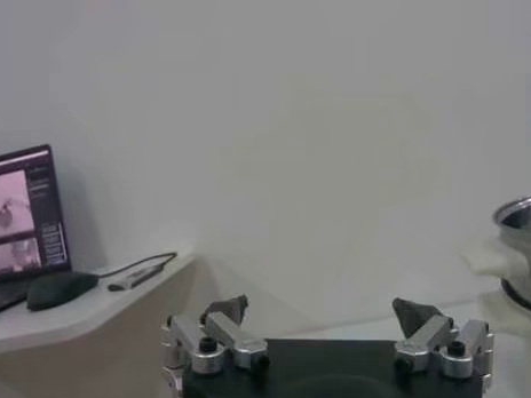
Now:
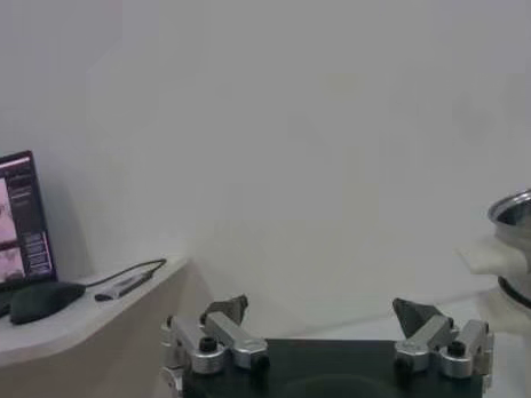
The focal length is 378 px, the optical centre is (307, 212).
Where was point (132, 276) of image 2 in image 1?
[144, 268]
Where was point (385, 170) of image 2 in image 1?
[393, 171]
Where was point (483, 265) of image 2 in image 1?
[485, 267]
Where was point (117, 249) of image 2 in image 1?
[129, 242]
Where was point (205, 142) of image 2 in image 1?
[217, 139]
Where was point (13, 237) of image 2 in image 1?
[30, 227]
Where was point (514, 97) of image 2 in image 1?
[525, 101]
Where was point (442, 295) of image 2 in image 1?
[447, 297]
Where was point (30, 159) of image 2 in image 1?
[48, 153]
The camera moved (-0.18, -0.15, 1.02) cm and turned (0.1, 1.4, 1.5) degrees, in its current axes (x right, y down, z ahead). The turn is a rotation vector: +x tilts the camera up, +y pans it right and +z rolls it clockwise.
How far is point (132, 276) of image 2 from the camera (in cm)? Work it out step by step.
In image 1: (144, 268)
Lens distortion: small
With the camera's turn undone = (144, 268) rotated by (-0.1, -1.4, -1.5) degrees = (134, 274)
Shift in x = 134 − 132 = 2 px, too small to triangulate
Depth by eye ≈ 60.7 cm
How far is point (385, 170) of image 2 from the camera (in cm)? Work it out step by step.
In image 1: (393, 171)
Lens distortion: small
With the camera's turn undone = (393, 171) rotated by (-0.1, -1.4, -1.5) degrees = (382, 170)
Shift in x = 382 − 385 = -3 px, too small to triangulate
Depth by eye ≈ 68.6 cm
